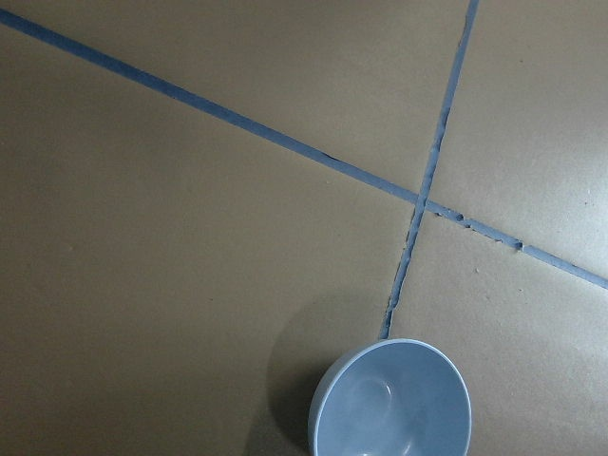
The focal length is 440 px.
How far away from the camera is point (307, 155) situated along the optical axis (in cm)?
37.2

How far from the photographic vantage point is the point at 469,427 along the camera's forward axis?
0.344 m

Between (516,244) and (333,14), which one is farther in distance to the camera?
(516,244)

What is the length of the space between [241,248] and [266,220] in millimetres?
30

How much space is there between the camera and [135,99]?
327mm

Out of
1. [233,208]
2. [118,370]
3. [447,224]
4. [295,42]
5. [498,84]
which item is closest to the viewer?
[118,370]

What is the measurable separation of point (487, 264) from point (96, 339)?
350 millimetres

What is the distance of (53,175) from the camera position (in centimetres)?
30.5

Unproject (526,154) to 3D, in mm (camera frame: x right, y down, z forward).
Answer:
(231, -79, 458)

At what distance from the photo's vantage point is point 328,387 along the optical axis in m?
0.309

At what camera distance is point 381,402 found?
1.191 feet

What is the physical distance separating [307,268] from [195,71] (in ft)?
0.589

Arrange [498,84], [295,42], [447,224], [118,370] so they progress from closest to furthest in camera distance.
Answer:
[118,370]
[295,42]
[447,224]
[498,84]

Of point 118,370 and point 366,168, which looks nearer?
point 118,370

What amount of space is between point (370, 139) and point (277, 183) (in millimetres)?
98

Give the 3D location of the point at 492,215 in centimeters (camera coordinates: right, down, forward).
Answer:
(18.6, -1.5, 43.8)

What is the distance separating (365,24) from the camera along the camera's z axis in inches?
15.76

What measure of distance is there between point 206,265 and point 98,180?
9.8 cm

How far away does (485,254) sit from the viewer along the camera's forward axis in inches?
17.04

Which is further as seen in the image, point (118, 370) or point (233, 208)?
point (233, 208)

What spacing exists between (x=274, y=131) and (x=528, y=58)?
29.9 centimetres

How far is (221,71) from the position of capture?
35.2 centimetres

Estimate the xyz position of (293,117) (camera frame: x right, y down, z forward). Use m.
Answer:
(-0.010, -0.095, 0.371)
